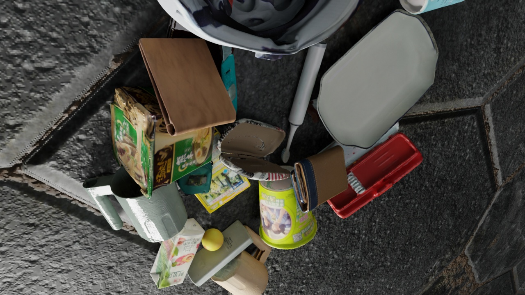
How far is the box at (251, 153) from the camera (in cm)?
59.1
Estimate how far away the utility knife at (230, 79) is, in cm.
51.6
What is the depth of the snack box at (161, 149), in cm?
49.7
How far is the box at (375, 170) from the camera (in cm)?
72.5
